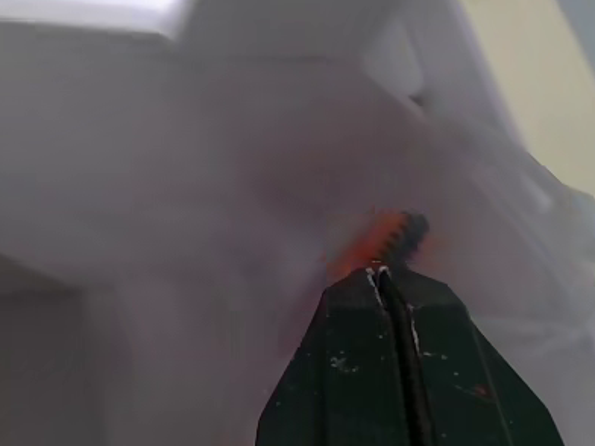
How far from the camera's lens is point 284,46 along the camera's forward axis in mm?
109

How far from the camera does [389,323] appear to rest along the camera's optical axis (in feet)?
0.24

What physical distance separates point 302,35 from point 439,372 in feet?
0.22

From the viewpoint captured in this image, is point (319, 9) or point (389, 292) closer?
point (389, 292)

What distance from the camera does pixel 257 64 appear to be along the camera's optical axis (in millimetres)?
111

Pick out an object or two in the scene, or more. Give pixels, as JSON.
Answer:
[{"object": "pouch", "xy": [390, 235]}]

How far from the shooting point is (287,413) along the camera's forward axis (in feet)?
0.21

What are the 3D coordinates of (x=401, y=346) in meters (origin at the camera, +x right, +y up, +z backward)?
(0.013, -0.015, -0.072)

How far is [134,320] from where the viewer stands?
0.619 feet

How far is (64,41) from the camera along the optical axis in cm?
9.1

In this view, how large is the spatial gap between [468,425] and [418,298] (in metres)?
0.02

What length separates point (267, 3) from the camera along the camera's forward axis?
97mm

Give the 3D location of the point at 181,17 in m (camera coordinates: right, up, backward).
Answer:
(-0.018, 0.032, -0.095)

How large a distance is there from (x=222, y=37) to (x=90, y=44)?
0.069 feet

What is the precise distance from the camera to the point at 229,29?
0.10 metres
